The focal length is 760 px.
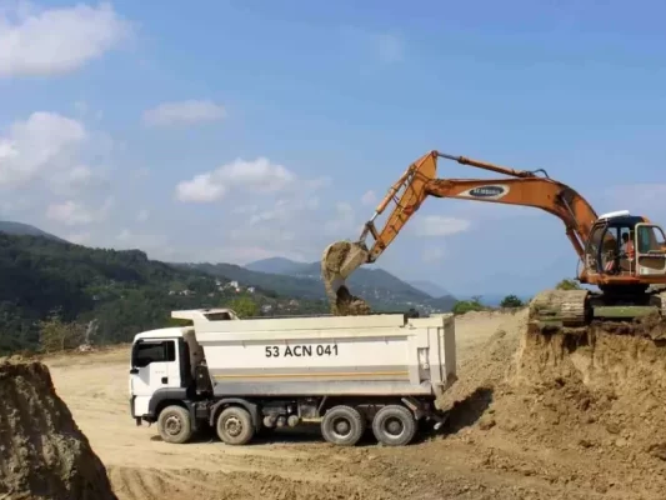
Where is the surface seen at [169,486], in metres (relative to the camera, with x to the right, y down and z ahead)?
(-2.55, 3.70, 12.01)

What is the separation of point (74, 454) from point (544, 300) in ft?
38.3

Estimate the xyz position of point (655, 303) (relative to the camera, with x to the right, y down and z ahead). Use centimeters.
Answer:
(656, 108, 1540)

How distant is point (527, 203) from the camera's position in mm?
17221

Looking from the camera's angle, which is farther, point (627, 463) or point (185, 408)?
point (185, 408)

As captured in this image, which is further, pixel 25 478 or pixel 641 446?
pixel 641 446

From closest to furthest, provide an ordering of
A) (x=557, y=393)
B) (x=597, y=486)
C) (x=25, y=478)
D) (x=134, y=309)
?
(x=25, y=478)
(x=597, y=486)
(x=557, y=393)
(x=134, y=309)

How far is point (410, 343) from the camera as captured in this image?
1352 cm

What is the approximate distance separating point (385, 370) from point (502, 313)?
20.8m

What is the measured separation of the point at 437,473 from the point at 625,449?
309 cm

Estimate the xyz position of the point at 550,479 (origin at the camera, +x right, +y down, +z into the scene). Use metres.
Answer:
(3.36, 3.54, 11.72)

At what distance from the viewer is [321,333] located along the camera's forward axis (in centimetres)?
1395

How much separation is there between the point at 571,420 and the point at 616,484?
1.79m

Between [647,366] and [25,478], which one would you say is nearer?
[25,478]

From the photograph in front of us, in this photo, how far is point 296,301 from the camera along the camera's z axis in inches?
2915

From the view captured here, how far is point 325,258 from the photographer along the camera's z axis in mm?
15814

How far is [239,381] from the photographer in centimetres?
1452

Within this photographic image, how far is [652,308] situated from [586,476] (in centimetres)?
455

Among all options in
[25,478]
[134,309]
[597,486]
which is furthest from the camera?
[134,309]

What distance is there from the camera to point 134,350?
15.3 meters

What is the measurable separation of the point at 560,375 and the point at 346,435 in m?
4.03

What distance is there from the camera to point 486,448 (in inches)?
517

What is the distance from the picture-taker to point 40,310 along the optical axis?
78.0m
